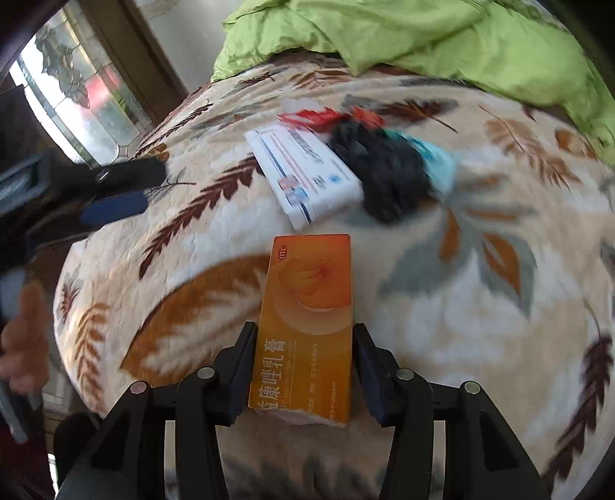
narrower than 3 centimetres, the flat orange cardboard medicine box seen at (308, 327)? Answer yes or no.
No.
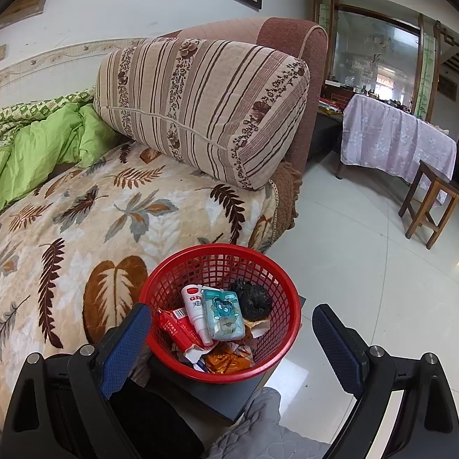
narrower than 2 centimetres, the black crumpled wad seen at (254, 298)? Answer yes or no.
No.
